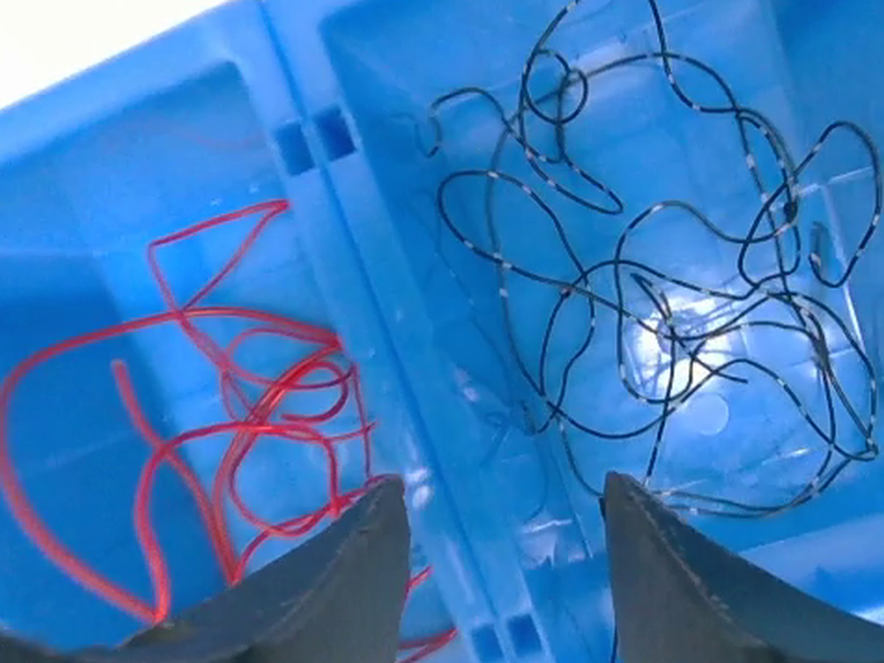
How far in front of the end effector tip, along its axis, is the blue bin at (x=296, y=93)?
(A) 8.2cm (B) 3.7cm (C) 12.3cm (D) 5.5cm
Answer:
A
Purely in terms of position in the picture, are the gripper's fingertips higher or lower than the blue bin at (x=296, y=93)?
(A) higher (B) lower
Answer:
B
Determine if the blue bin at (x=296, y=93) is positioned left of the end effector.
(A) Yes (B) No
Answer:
A
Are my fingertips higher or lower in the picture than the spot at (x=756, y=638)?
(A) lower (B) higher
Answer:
B
